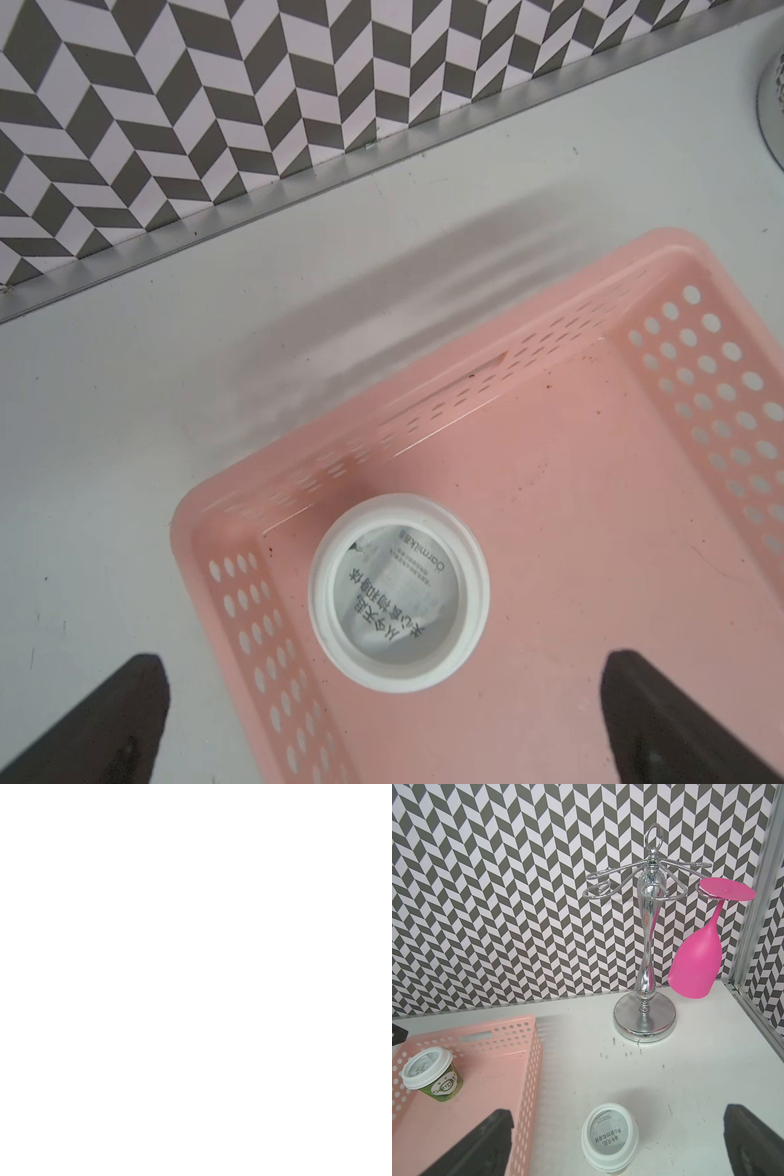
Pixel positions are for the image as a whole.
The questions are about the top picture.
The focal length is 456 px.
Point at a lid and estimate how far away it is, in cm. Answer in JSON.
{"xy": [396, 600], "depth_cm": 18.2}
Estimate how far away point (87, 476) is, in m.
0.277
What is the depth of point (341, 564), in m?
0.183
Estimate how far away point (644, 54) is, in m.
0.332
